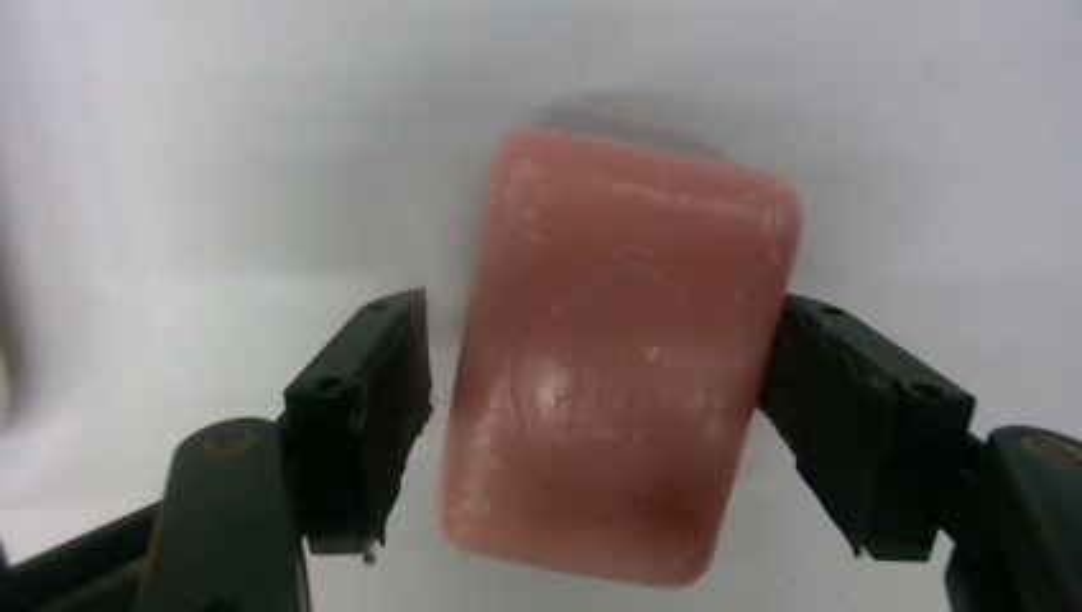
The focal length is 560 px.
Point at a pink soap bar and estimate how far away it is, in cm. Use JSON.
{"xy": [641, 235], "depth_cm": 8.8}
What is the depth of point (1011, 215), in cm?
11.6
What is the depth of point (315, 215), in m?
0.117
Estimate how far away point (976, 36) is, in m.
0.109
